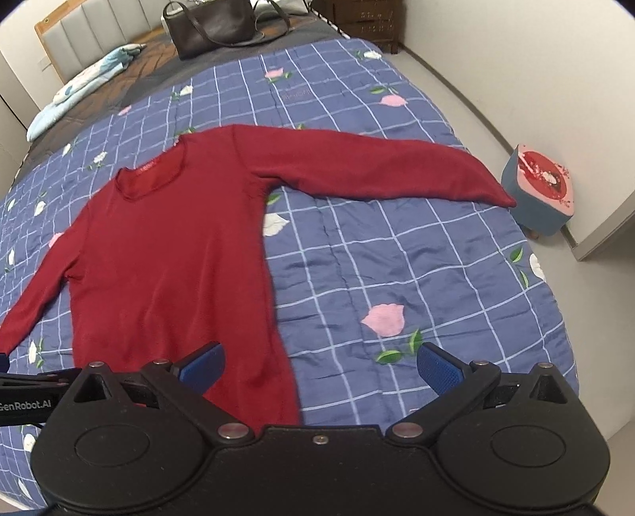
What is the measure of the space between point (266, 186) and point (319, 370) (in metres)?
0.27

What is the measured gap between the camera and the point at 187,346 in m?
0.34

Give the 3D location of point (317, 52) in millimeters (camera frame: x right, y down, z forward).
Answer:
(-12, -560, 602)

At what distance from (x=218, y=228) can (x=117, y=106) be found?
81.3 cm

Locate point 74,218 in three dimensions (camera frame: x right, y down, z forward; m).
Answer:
(-0.549, -0.122, 0.482)

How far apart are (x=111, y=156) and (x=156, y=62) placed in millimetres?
678

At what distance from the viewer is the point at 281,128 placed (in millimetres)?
486

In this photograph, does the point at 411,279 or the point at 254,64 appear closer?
the point at 411,279

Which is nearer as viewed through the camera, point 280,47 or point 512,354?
point 512,354

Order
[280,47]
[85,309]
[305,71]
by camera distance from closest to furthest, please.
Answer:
[85,309] → [305,71] → [280,47]

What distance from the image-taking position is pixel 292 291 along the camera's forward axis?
377 mm

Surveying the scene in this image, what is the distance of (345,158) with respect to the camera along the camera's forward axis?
17.41 inches

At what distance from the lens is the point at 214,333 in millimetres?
346

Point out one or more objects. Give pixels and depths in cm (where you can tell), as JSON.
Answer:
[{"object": "small stool", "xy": [541, 186], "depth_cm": 77.5}, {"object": "dark handbag", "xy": [214, 26]}]

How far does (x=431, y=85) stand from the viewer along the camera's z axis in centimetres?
136.2

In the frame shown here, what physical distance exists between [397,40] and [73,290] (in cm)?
207.2

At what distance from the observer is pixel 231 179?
1.454ft

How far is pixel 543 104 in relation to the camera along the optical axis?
0.79 m
